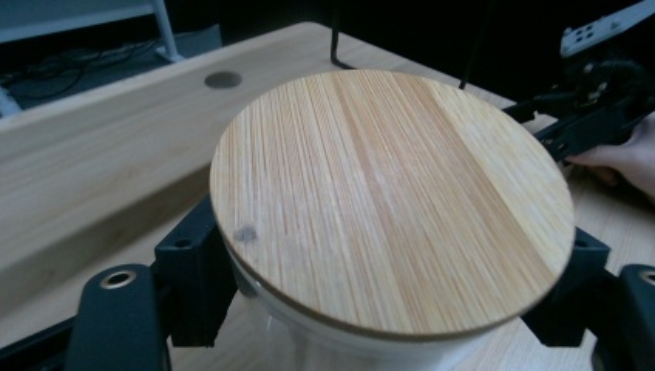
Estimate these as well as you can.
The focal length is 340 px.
distance from camera to the spot at pixel [434, 245]: 0.062 m.
the round bamboo lid seen at [391, 198] depth from viewpoint: 0.069 m.
sensor-to-spot at pixel [246, 240] distance: 0.061 m.
lens-to-spot at pixel [159, 57] distance: 1.715 m.
